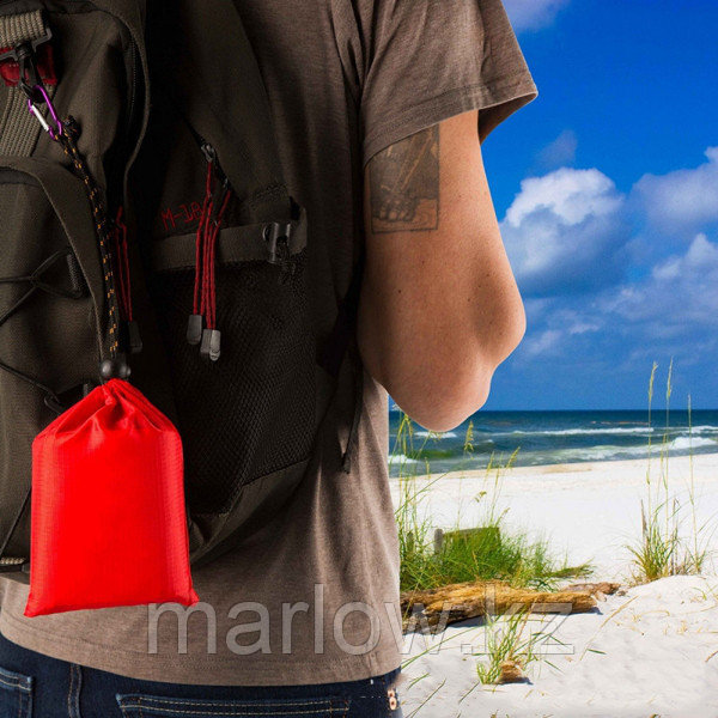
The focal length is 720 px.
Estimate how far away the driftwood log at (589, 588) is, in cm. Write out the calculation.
Opposite edges: (564, 590), (620, 587)
Actual size ≈ 26.5 cm
Apparent size = sqrt((620 - 564)^2 + (590 - 587)^2) = 56 px
Depth = focal length * actual size / apparent size = 720 * 26.5 / 56 = 340.7 cm
